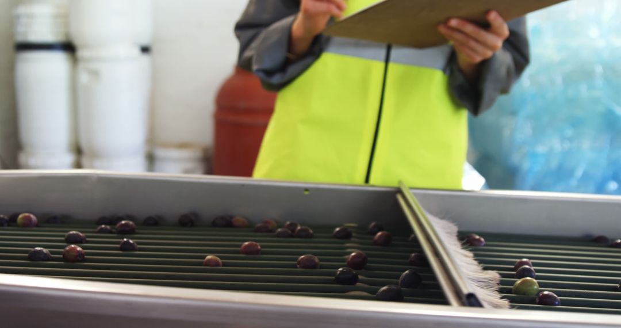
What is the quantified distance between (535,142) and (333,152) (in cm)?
133

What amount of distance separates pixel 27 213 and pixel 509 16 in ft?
3.25

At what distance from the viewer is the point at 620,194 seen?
7.52 ft

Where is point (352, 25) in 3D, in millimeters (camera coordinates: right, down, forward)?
(79, -263, 1085)

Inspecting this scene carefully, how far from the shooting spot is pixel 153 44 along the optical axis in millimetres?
3174

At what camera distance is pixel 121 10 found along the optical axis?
8.82 feet

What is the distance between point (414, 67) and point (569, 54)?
1.32 metres

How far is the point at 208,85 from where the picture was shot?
3230mm

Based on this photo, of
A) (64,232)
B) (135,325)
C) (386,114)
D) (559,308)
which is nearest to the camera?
(135,325)

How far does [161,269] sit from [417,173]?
30.5 inches

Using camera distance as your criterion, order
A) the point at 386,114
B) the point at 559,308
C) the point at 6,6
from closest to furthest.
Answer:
the point at 559,308, the point at 386,114, the point at 6,6

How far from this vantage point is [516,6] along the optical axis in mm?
1011

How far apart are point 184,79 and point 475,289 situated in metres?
2.79

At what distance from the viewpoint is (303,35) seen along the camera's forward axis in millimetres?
1366

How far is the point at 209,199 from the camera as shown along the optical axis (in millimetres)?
1114

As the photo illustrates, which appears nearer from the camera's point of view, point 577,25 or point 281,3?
point 281,3

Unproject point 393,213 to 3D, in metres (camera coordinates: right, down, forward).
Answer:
(0.16, 0.10, 1.12)

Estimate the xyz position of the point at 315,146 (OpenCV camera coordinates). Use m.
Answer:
(0.01, -0.04, 1.40)

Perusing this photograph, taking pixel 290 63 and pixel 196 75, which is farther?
pixel 196 75

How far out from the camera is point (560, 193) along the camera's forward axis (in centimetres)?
116

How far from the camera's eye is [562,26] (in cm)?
243

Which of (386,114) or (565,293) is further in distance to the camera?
(386,114)

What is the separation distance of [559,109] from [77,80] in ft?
7.27
